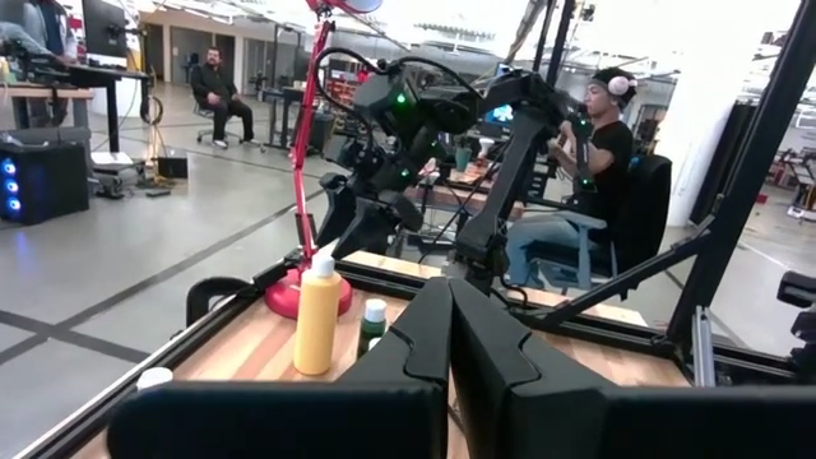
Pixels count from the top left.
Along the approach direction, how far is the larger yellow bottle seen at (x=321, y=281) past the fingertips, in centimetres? Approximately 37.0 centimetres.
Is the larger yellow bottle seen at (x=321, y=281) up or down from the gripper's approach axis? It's down.
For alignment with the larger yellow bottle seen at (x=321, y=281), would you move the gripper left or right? Looks like left.
